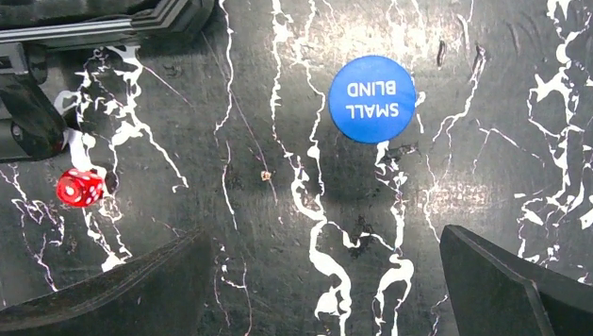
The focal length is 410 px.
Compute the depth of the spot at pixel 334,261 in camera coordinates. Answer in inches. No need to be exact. 10 in
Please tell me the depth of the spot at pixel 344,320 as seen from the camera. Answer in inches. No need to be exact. 10 in
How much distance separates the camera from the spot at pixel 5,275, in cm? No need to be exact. 28 cm
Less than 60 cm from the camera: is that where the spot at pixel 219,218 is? yep
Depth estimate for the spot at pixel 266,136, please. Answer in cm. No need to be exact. 24 cm
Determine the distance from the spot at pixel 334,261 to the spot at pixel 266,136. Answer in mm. 88 mm
